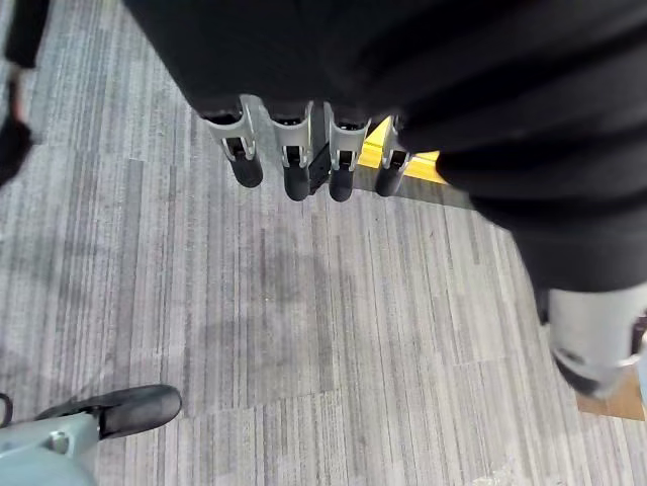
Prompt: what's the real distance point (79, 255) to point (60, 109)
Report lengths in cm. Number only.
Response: 25.2

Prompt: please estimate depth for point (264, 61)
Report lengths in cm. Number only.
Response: 7.1

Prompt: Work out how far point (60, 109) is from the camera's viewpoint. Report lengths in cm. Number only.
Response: 52.6

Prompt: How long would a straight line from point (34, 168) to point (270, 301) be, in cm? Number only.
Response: 42.8

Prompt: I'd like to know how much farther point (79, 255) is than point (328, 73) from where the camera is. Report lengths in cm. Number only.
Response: 42.4

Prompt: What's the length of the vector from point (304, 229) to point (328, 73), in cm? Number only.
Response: 62.0

